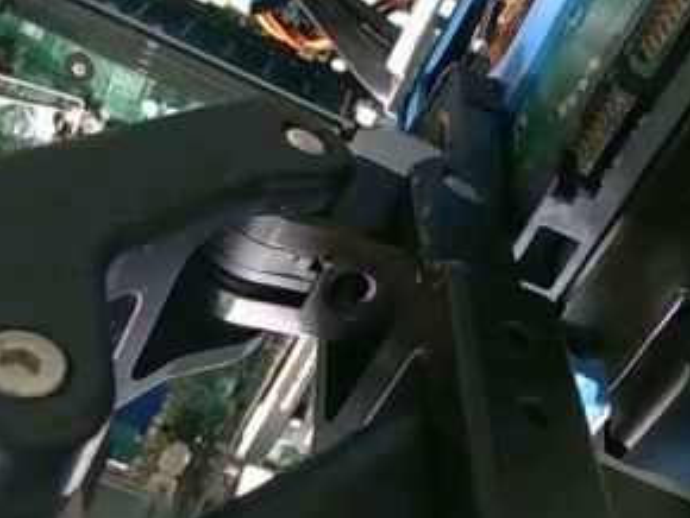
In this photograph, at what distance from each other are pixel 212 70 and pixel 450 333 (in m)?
0.290

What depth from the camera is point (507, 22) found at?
0.546ft

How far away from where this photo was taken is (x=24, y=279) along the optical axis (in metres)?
0.078

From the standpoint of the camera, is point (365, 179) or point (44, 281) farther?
point (365, 179)

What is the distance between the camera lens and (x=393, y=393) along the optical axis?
0.318ft

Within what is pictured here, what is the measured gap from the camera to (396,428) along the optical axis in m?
0.083

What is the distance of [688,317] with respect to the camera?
11.8cm

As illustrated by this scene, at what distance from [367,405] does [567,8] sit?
0.242 feet

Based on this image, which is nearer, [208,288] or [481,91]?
[208,288]

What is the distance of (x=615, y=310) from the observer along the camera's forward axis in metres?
0.129

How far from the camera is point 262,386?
0.366 m

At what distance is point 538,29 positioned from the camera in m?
0.148

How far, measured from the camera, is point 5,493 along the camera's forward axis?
6.7cm

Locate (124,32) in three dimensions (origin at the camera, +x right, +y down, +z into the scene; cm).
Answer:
(-7.9, -8.3, 35.5)

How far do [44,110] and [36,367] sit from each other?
1.090ft

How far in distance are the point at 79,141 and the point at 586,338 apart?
73 mm

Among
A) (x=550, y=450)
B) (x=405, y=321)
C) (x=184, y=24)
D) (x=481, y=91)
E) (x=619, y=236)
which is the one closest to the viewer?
(x=550, y=450)

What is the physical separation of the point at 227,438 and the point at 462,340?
402 mm

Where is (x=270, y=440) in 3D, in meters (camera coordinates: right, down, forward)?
(-0.028, 0.071, 0.379)

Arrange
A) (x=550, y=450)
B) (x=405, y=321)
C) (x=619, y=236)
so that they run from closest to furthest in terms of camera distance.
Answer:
(x=550, y=450), (x=405, y=321), (x=619, y=236)

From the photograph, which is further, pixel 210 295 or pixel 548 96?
pixel 548 96

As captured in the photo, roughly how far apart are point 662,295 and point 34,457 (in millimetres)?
87

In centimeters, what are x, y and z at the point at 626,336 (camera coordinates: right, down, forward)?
(3.9, 1.1, 12.8)
